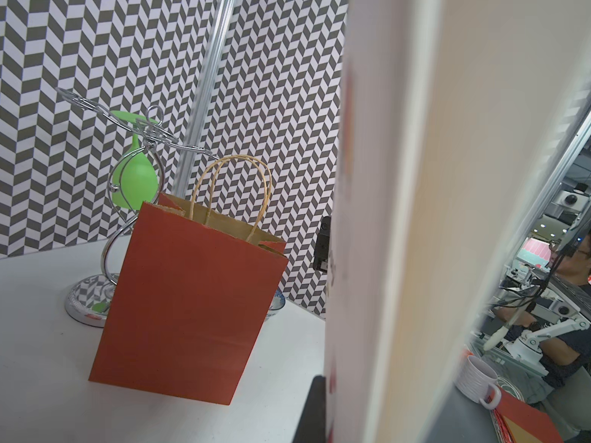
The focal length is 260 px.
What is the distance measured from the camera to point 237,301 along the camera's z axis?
0.382 meters

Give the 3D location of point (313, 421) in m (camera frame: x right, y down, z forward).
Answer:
(0.005, 0.054, 0.071)

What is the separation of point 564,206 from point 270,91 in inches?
32.68

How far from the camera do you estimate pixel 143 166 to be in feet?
1.739

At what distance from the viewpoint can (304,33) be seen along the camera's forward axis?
2.422 feet

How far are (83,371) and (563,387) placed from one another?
1693 mm

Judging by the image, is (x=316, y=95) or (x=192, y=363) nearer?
(x=192, y=363)

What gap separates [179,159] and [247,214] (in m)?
0.270

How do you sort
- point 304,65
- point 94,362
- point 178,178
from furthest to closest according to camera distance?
point 178,178
point 304,65
point 94,362

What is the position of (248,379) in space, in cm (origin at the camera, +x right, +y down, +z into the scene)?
(-8.6, 28.2, 47.9)

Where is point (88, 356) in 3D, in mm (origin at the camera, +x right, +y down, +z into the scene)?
(-322, 199, 418)

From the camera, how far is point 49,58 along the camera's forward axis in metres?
0.484

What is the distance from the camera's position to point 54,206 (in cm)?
58.7

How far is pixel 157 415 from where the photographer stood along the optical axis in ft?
1.222

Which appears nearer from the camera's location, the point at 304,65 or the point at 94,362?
the point at 94,362

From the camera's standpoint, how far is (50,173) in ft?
1.820

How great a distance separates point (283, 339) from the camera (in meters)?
0.613

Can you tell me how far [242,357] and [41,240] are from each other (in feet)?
1.696

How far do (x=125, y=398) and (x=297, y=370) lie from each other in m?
0.305

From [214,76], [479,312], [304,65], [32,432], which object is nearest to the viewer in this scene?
[479,312]

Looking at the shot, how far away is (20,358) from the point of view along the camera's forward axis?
385mm

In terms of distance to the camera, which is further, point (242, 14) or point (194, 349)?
point (242, 14)

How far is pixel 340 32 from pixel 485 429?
3.412 ft
